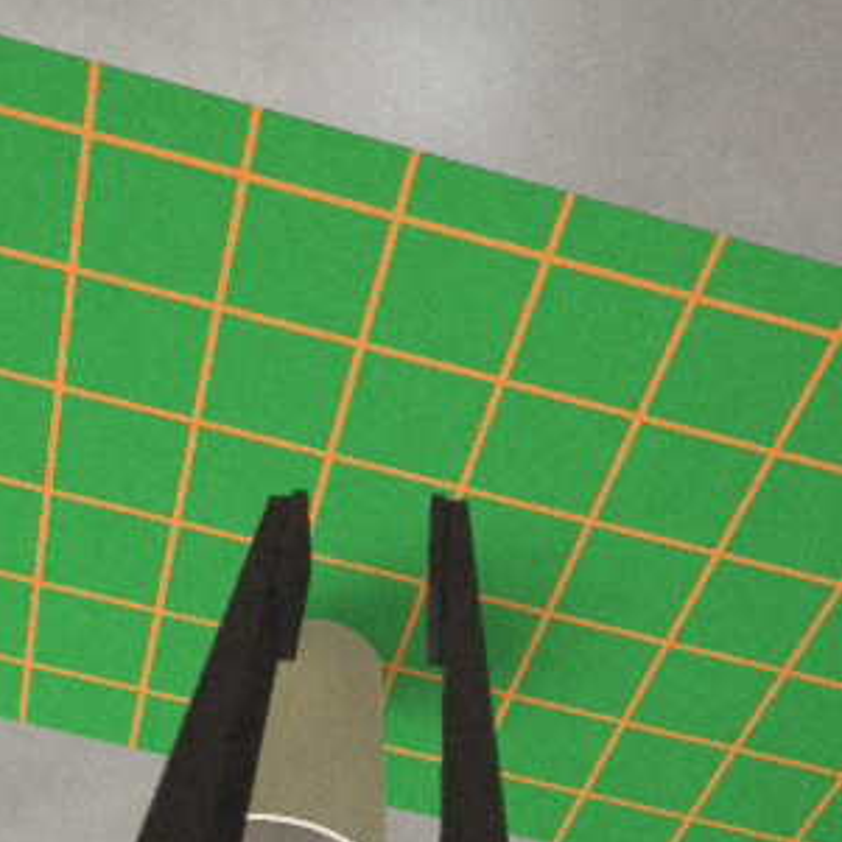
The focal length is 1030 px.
(1) For alignment with the cup, how should the TCP move sideways and vertically in the tool frame? Use millimetres. Answer in a sentence.
Solution: The end effector points straight at the cup after shifting 29 mm left and 205 mm down.
(2) Which way should I jog the tool to line it up with the spot at (110, 770), left or right? Answer in a sentence.
Solution: To center on the spot at (110, 770), the arm must translate left.
(3) What's the remaining forward stroke to the cup? Use millimetres. Answer in a sentence.
Solution: The axial distance from the jaws to the cup is 111 mm.
(4) How far must the end effector move forward until its tips are level with the spot at (110, 770)? Use millimetres. Answer in a sentence.
Solution: The gripper's remaining advance to be level with the spot at (110, 770) is 203 mm.
